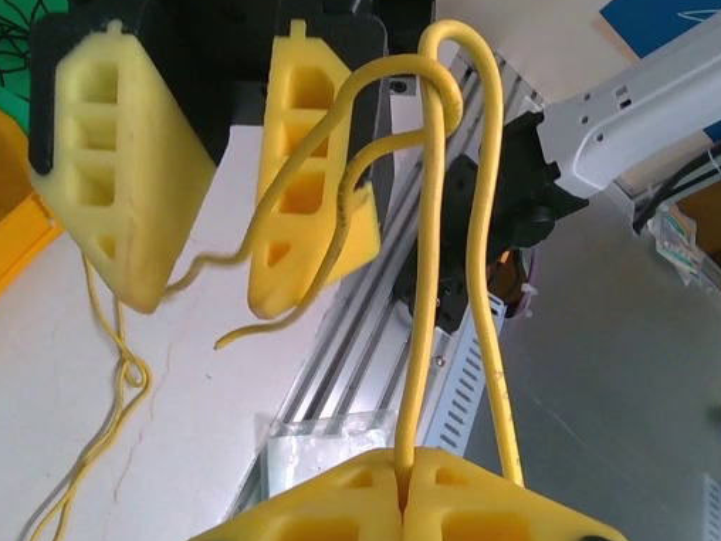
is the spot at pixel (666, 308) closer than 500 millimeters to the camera no
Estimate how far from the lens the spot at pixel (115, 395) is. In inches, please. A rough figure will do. 13 inches
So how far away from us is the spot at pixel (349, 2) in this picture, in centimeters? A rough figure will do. 13 centimeters
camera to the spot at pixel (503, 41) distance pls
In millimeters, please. 704 millimeters
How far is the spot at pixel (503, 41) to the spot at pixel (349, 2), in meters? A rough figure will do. 0.65 meters
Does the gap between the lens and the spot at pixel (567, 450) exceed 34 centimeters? yes
